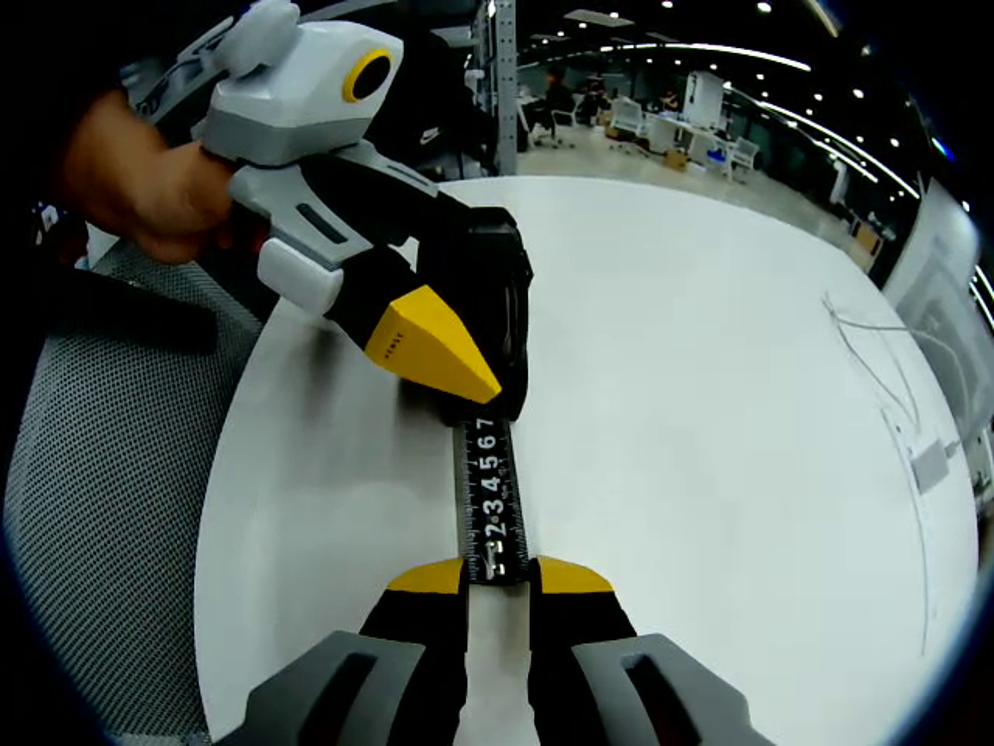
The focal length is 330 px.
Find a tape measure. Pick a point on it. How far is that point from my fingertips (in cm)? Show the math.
Where the fingertips would meet: pixel (510, 545), depth ≈ 12.5 cm
Tape measure: pixel (491, 521), depth ≈ 11.5 cm
Ahead = object depth - fingertip depth = 11.5 - 12.5 = -1.0 cm
Right of the fingertips ≈ -0.7 cm
Down from the fingertips ≈ -1.5 cm
Distance = √(ahead² + right² + down²) = √((-1.0)² + (-0.7)² + (-1.5)²) = 1.9 cm
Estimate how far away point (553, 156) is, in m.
2.698
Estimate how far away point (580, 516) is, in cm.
13.7
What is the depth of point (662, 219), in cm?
31.5
